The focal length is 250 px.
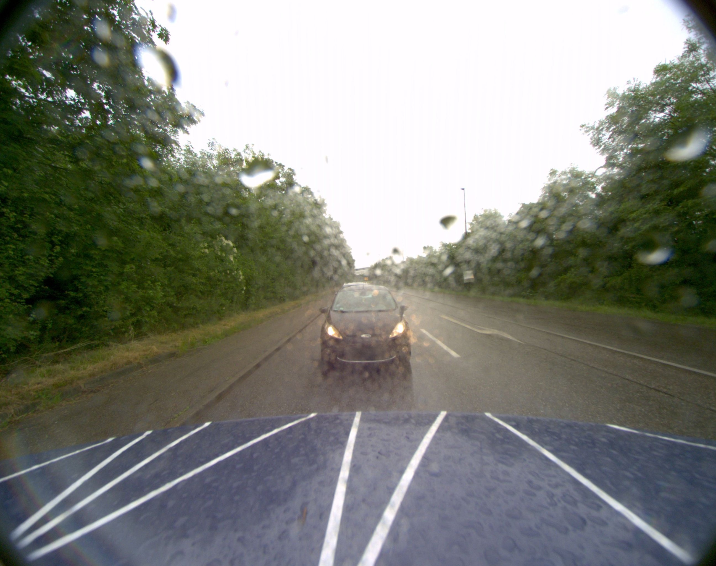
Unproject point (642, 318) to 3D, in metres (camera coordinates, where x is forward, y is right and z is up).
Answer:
(8.57, 9.65, -1.13)

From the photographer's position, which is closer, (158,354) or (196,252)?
(158,354)

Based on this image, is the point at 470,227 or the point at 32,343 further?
the point at 470,227

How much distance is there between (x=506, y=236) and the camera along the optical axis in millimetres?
18116

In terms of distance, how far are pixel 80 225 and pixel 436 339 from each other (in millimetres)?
8554

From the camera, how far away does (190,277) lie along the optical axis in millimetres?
7972

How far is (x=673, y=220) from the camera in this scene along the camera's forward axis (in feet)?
28.7

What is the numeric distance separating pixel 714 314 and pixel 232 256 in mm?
17956

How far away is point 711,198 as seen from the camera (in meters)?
7.56

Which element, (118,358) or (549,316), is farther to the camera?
(549,316)

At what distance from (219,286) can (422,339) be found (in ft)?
24.8

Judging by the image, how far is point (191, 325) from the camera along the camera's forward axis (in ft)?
25.0

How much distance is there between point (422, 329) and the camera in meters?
8.47

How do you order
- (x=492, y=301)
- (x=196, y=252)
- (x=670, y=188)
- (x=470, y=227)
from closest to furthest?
(x=196, y=252)
(x=670, y=188)
(x=492, y=301)
(x=470, y=227)

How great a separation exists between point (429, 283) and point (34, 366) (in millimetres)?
41884

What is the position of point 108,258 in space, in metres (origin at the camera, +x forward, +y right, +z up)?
(5.64, -5.63, 0.60)

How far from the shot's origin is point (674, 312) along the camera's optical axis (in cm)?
847

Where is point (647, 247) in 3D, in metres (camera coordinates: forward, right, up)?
(9.83, 11.27, 1.49)

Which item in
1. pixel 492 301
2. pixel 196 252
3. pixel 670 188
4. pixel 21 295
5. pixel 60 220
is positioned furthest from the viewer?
pixel 492 301

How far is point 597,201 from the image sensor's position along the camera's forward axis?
39.9 feet

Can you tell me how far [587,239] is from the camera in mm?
11881

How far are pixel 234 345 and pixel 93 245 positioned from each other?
12.4ft

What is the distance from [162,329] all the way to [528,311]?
14296mm
